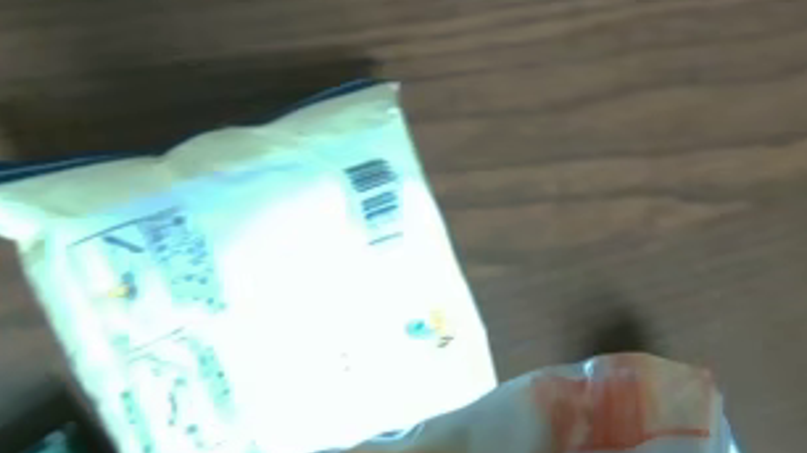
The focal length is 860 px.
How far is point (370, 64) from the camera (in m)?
0.291
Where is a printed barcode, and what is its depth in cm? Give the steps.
Position in the image: (373, 177)
Edges: (367, 161), (392, 236)
Size in the image = sqrt((392 - 367)**2 + (236 - 161)**2) = 79 px
Real size ~ 2.2 cm
Distance = focal length * real size / size in the image = 860 * 2.2 / 79 = 23.9 cm
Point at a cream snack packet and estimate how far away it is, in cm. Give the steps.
Position in the image: (238, 259)
Edges: (60, 337), (439, 214)
Size in the image = sqrt((439 - 60)**2 + (337 - 214)**2) = 398 px
Real size ~ 11.0 cm
Distance = focal length * real size / size in the image = 860 * 11.0 / 398 = 23.8 cm
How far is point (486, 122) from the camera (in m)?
0.302
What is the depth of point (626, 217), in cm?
31.7
